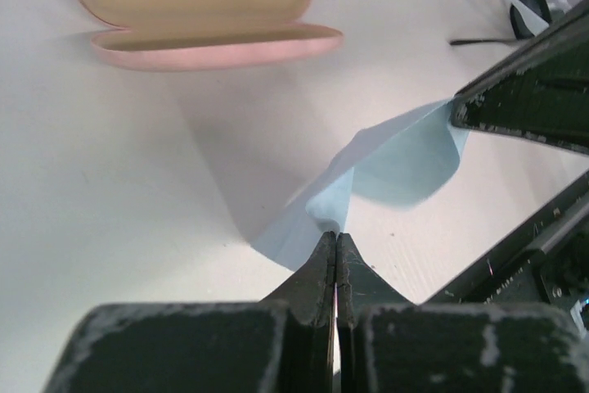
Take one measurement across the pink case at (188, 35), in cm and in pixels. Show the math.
Real size: about 15.4 cm
Edge pixels: (96, 35), (342, 35)
Size in the image = 342 - 96 = 246 px
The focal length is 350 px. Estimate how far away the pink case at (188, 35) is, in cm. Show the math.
Distance = focal length * real size / size in the image = 350 * 15.4 / 246 = 21.9 cm
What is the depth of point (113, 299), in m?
0.199
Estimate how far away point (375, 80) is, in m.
0.328
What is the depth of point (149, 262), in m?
0.211
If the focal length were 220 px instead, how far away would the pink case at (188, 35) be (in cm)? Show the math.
Distance = focal length * real size / size in the image = 220 * 15.4 / 246 = 13.8 cm
